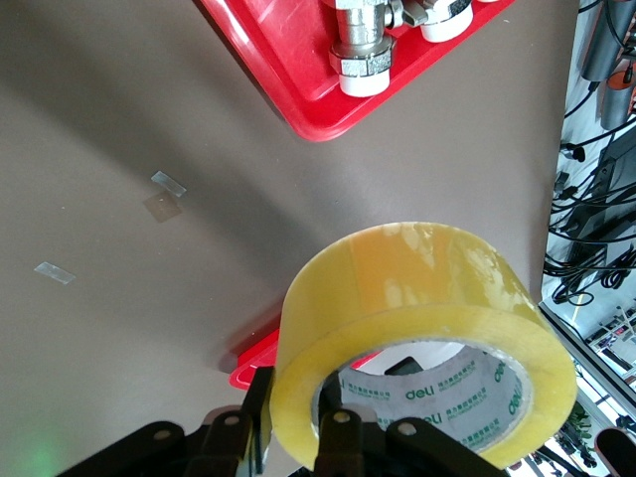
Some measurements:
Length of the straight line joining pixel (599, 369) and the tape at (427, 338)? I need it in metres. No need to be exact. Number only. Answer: 1.19
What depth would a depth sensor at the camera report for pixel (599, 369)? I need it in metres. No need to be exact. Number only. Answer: 1.02
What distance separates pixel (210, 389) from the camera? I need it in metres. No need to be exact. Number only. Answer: 0.61
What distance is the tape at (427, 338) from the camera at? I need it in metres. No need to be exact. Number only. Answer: 0.12
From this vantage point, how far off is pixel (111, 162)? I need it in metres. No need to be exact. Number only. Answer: 0.30
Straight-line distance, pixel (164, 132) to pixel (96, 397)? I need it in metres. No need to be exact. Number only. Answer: 0.39
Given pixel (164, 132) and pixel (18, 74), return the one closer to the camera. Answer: pixel (18, 74)
